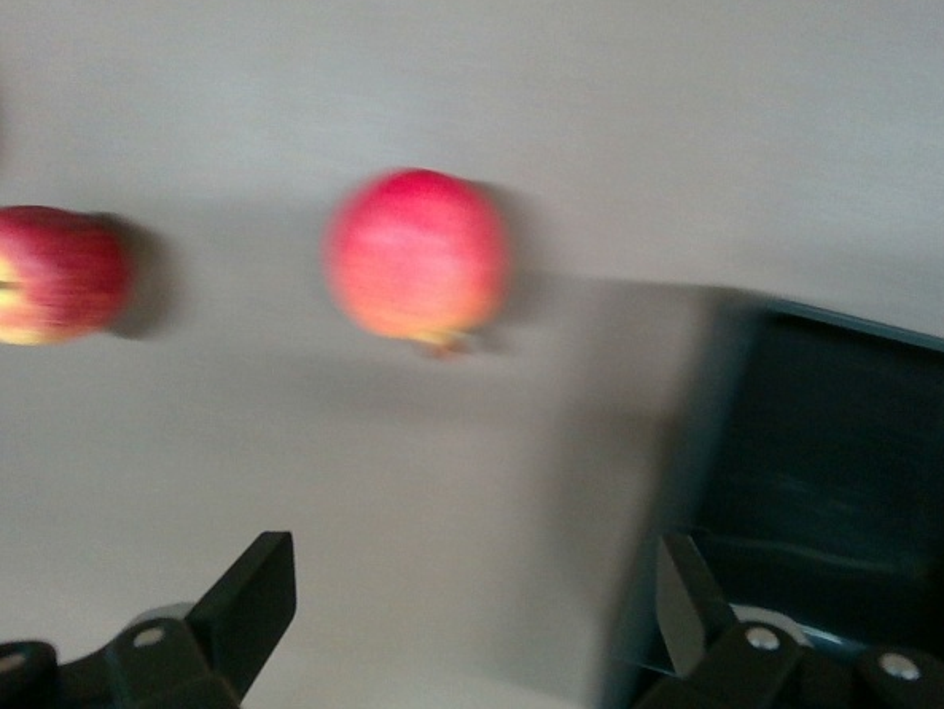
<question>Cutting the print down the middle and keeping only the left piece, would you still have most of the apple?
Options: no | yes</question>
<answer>yes</answer>
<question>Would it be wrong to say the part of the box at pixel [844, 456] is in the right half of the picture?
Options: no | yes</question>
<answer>no</answer>
